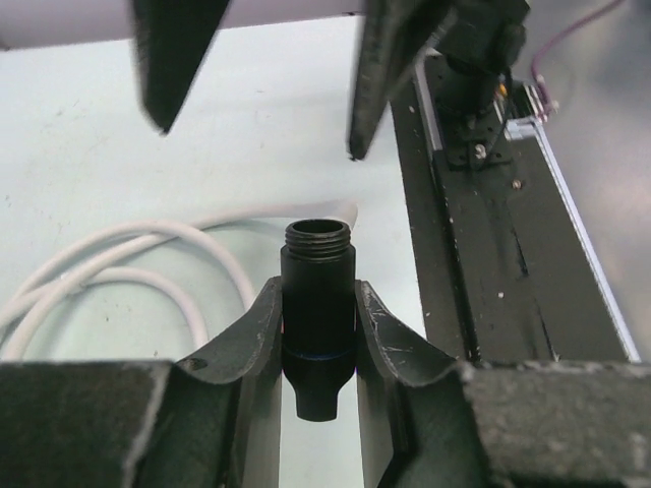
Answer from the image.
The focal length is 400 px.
How far would I have to move to get from the spot at (x=114, y=226) to the spot at (x=509, y=257) in a straight line in mm? Answer in JSON.
Answer:
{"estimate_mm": 425}
What depth would a depth sensor at the camera report for the spot at (x=114, y=226) in mm? Answer in JSON.
Answer:
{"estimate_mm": 447}
Is it the case that the spot at (x=115, y=135) lies farther from the camera than the spot at (x=298, y=370)? Answer in JSON.
Answer:
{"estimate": true}
how far apart the spot at (x=356, y=295) and the spot at (x=115, y=135)
I need it in mm. Answer in JSON.
Answer:
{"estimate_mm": 540}
Quick one: depth of the spot at (x=576, y=94) in mm? Answer in JSON.
Answer:
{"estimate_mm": 514}
Where along the depth axis is the spot at (x=330, y=458), counting from the camera in mm? Answer in JSON.
Answer:
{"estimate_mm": 309}
